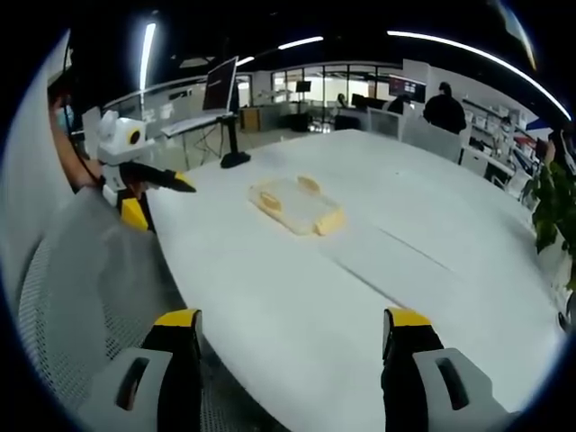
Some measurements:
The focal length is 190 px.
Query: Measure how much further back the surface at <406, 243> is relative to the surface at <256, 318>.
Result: 8.2 cm.
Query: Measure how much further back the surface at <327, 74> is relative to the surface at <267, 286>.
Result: 389.0 cm.
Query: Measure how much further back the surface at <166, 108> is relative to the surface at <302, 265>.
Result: 353.0 cm.
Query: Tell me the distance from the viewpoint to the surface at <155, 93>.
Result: 335.8 cm.
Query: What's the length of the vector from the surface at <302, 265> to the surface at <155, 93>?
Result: 611.4 cm.
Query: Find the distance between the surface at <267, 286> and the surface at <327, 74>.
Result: 582.9 cm.
